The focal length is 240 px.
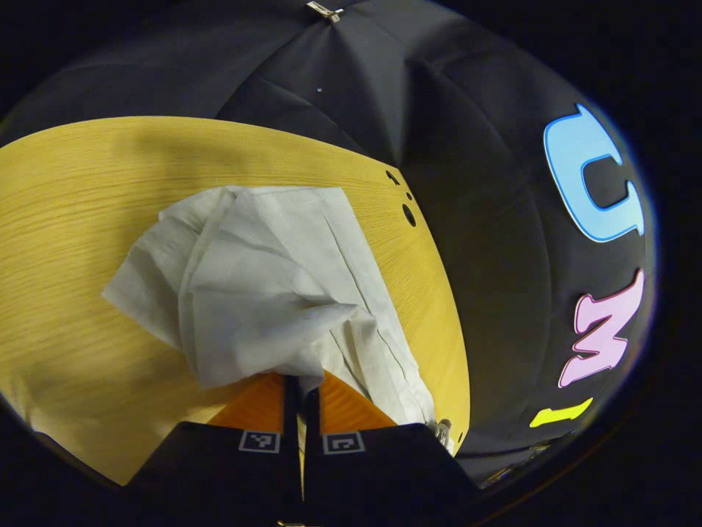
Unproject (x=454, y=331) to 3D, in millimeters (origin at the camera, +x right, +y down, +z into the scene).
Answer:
(247, 172, 487)

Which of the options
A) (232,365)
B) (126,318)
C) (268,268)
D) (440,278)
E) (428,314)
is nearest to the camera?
(126,318)

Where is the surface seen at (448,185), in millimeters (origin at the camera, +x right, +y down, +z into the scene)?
(224, -192, 464)

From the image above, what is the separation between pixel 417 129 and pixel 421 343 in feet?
1.61

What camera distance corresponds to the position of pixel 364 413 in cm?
8.2

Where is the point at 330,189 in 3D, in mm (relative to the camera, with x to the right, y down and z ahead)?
(-20, -89, 235)

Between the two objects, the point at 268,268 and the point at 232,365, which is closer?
the point at 232,365

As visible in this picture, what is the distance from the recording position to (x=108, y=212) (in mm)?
69

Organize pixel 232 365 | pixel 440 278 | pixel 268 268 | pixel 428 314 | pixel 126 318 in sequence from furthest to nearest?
pixel 440 278 → pixel 428 314 → pixel 268 268 → pixel 232 365 → pixel 126 318

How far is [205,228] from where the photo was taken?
108 mm

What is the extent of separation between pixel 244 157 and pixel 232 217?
3.36 inches

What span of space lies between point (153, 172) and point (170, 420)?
16.1cm

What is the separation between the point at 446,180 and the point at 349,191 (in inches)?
11.66

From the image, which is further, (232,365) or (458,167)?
(458,167)

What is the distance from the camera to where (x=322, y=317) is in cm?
14.4

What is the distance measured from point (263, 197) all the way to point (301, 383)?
13.9 cm

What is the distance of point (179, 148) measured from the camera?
0.12 meters

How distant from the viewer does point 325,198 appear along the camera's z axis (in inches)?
8.62

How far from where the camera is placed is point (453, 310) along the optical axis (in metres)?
0.53

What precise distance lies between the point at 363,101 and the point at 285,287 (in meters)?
0.49

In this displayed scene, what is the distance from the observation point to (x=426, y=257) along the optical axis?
461mm

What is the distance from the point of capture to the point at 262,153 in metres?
0.18

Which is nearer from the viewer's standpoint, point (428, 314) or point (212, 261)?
point (212, 261)
